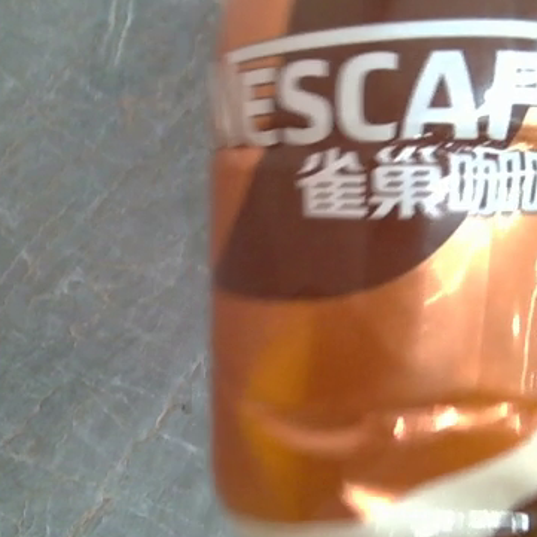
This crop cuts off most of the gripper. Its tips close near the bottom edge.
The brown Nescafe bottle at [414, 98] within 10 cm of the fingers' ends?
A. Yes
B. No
A. Yes
